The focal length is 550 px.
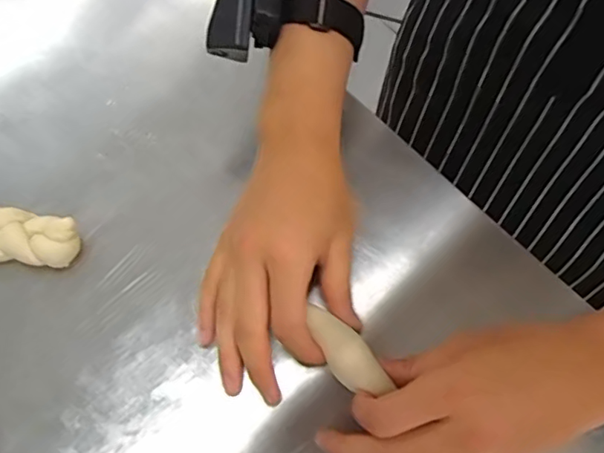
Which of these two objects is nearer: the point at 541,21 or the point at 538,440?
the point at 538,440

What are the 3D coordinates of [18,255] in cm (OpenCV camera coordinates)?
(-19.0, 1.9, 37.5)

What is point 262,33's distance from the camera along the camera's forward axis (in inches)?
15.05

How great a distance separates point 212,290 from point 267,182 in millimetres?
81

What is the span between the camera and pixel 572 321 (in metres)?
0.306

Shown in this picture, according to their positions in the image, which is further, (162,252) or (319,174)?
(162,252)

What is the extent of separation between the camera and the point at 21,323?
0.371 m

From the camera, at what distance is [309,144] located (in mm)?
366

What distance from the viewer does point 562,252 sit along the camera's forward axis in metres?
0.663

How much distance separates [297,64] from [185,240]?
0.147 m

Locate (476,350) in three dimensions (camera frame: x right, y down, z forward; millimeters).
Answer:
(97, 69, 302)

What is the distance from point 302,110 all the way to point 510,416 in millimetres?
225

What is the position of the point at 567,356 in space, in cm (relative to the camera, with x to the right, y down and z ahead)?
(14.4, 7.1, 29.6)

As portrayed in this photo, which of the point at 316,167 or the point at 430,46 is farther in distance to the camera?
the point at 430,46

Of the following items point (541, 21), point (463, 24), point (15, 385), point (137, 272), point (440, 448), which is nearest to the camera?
point (440, 448)

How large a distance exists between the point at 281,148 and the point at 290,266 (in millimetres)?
86

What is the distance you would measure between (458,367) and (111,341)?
22.4 cm

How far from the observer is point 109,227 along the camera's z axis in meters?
0.401

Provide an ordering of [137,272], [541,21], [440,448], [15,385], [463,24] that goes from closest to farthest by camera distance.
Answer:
[440,448] → [15,385] → [137,272] → [541,21] → [463,24]

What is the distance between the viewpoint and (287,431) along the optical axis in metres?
0.378

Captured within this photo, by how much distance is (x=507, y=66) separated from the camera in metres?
0.537

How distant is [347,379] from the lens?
1.108 ft

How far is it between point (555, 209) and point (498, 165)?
8.3 centimetres
